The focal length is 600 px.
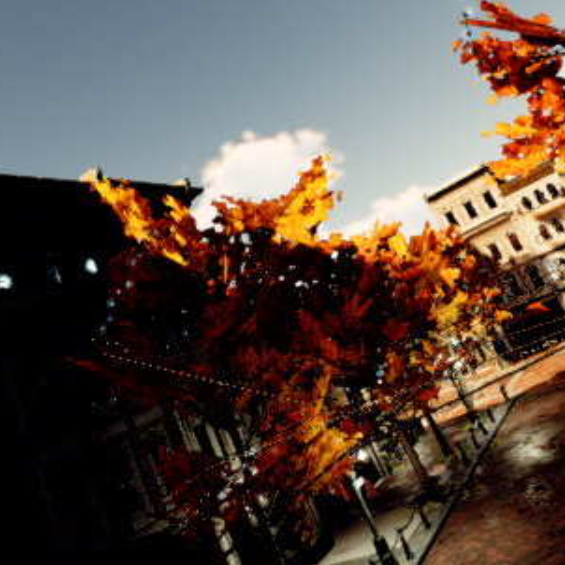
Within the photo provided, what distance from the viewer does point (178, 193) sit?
76.7ft

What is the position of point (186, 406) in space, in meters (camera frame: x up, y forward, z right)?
(-2.93, 14.69, -2.40)

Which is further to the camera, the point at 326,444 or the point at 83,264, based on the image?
the point at 83,264

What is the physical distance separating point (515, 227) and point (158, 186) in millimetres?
34157

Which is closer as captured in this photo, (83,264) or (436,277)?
(83,264)

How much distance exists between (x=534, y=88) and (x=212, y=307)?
8.43 meters

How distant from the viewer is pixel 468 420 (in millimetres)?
33148

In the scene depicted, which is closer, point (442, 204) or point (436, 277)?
point (436, 277)

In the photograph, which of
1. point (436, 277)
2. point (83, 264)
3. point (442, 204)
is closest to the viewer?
point (83, 264)

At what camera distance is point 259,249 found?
14406 millimetres

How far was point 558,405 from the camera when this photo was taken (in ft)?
94.0

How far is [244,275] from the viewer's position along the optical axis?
13374mm

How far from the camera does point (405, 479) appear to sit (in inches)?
1049

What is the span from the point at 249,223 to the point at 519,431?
18.6m

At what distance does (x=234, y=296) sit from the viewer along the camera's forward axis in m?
13.7

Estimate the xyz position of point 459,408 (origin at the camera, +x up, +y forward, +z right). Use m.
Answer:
(-7.23, 37.70, 10.24)

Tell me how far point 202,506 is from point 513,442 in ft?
52.8

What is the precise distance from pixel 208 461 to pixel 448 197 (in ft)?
125

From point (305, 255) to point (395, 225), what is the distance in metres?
8.22

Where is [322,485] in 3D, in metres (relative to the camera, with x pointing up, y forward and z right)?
(-4.95, 15.69, 0.90)

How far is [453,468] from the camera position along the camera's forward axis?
82.7 feet

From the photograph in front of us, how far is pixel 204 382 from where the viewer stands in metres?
12.6

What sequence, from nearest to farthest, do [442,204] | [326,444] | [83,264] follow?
[326,444]
[83,264]
[442,204]
